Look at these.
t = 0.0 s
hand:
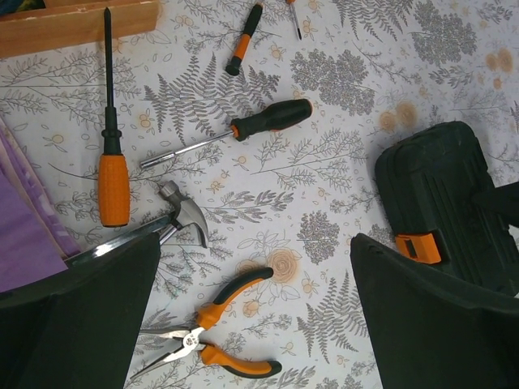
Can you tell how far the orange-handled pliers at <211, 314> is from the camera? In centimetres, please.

30.3

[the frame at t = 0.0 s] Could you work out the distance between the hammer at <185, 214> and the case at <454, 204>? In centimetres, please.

31.7

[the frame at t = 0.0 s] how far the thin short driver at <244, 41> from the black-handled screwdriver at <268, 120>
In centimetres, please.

9.7

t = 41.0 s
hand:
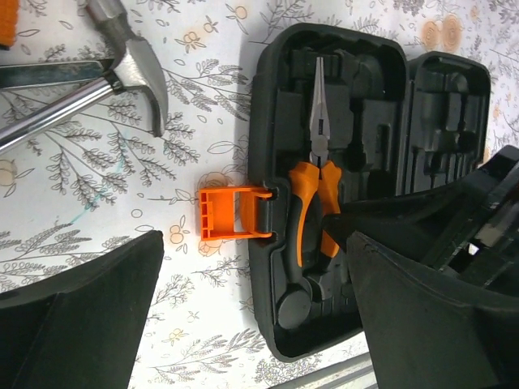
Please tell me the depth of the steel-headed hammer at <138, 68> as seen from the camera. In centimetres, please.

16.7

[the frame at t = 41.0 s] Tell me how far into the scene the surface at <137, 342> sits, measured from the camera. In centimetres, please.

12.0

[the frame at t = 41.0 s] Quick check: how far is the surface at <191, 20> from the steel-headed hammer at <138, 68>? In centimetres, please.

5.5

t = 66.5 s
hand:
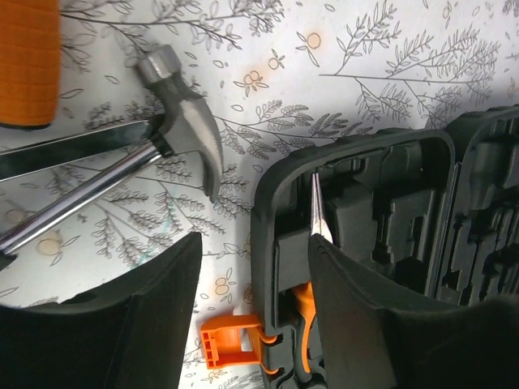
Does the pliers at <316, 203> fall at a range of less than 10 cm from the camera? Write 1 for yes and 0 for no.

0

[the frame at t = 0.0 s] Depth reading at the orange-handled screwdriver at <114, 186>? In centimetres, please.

27.1

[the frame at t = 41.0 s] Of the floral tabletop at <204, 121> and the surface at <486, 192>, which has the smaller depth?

surface at <486, 192>

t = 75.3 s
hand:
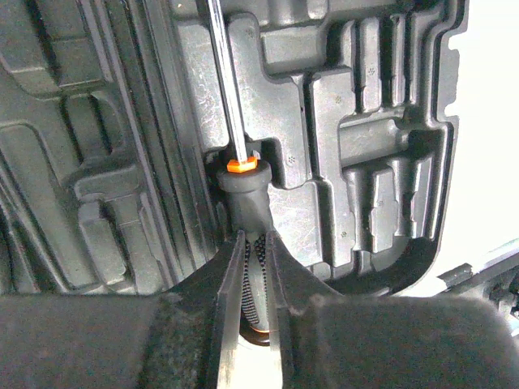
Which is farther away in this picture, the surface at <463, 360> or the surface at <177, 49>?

surface at <177, 49>

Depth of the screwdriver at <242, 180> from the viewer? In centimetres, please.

13.3

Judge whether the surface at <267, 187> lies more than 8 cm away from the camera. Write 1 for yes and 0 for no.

1

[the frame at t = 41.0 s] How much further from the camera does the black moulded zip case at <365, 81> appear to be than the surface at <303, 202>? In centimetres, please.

5.2

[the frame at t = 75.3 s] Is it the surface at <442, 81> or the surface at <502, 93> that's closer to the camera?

surface at <442, 81>

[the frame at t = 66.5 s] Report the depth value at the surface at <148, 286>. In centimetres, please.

8.4

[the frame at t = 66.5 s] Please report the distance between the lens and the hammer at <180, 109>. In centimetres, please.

13.8

